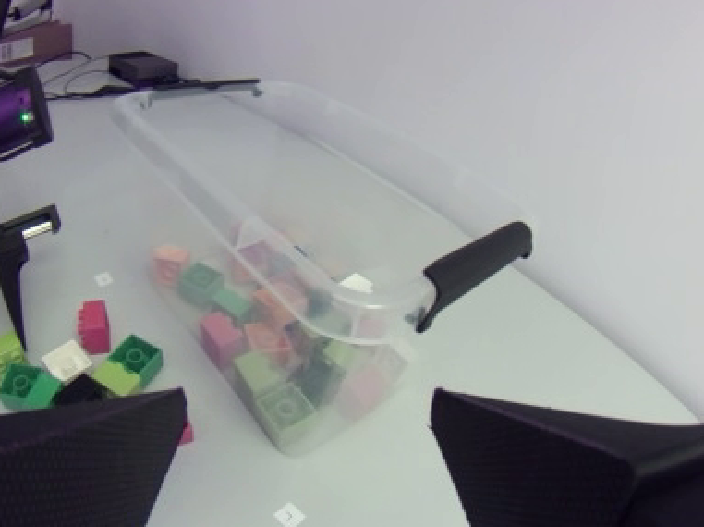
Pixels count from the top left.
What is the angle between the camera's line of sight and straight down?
55°

